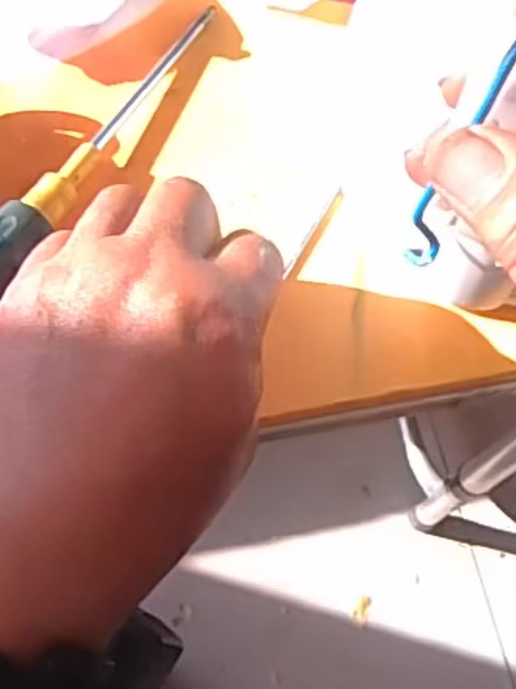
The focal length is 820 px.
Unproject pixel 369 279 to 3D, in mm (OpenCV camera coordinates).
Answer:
(43, -26, 325)

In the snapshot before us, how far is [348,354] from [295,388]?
28mm

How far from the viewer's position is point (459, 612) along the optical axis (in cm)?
79.6

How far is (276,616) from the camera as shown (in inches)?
30.95

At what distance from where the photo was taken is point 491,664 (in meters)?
0.78

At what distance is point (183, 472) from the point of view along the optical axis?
23.0 cm

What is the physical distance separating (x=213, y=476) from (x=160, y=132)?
0.575 feet

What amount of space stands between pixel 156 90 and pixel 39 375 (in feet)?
0.58

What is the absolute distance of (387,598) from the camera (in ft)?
2.61

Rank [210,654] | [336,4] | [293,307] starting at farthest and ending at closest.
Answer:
1. [210,654]
2. [336,4]
3. [293,307]

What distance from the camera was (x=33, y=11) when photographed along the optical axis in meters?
0.37

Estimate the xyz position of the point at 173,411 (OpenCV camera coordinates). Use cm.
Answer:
(-2.3, 1.8, 22.4)

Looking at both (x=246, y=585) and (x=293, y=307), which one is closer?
(x=293, y=307)

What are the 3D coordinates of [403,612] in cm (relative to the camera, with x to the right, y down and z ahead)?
(13.3, 24.7, 79.1)

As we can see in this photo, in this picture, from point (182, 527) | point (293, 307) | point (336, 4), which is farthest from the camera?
point (336, 4)

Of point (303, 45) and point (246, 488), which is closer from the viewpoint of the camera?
point (303, 45)

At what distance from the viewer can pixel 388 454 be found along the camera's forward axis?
846 millimetres

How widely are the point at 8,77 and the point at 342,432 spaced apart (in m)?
0.56

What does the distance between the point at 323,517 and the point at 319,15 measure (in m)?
0.56

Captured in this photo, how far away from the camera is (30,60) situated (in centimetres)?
36.3

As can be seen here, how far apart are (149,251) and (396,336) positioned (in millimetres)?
116

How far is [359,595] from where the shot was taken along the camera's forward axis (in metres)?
0.79

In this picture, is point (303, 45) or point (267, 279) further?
point (303, 45)
